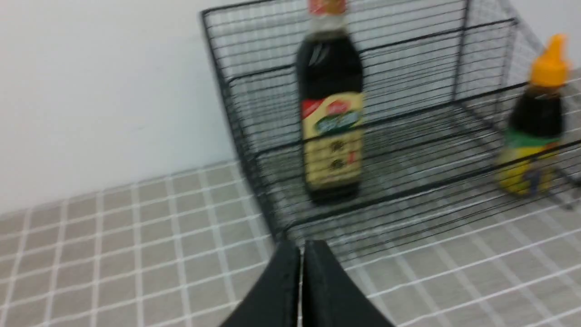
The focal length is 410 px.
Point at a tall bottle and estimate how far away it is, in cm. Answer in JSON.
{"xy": [329, 66], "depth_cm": 37.6}
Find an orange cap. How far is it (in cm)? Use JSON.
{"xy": [549, 71], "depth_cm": 39.7}
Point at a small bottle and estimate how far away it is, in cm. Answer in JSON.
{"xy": [533, 133], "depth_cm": 42.8}
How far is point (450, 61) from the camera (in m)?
0.65
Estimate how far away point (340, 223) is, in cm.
52.1
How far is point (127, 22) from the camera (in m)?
0.48
